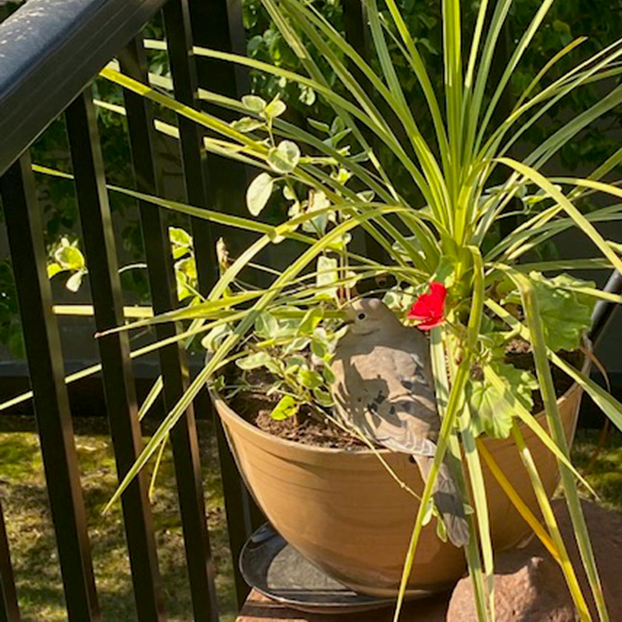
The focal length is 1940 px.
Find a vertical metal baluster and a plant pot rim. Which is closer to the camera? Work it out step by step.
Vertical metal baluster: at (205, 252), depth: about 215.5 cm
Plant pot rim: at (362, 452), depth: about 187.7 cm
Depths: 187.7 < 215.5
Closer: plant pot rim
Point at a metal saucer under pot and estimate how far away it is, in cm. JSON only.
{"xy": [298, 577], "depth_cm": 208.6}
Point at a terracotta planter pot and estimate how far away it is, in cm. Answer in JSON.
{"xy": [374, 503], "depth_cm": 190.5}
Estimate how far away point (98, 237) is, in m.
1.86
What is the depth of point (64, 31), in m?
1.68
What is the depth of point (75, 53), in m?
1.69
